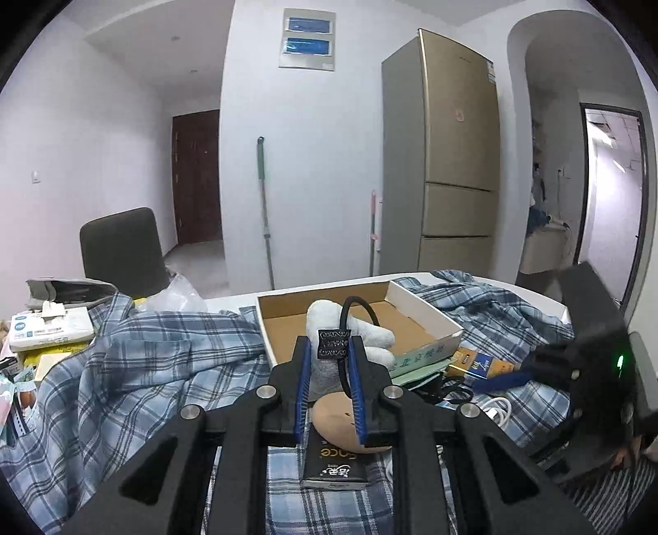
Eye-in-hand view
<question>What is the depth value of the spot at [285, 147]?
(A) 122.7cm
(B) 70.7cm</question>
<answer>A</answer>
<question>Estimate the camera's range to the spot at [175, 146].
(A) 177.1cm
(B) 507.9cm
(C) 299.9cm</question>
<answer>C</answer>
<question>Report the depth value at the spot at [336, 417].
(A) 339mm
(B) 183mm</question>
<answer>B</answer>
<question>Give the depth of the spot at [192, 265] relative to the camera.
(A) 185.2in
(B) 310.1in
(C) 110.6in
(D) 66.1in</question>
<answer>C</answer>
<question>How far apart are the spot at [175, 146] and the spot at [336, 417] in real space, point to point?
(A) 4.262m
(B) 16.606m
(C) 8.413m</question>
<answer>A</answer>
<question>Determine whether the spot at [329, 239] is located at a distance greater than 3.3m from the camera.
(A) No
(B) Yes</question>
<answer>A</answer>
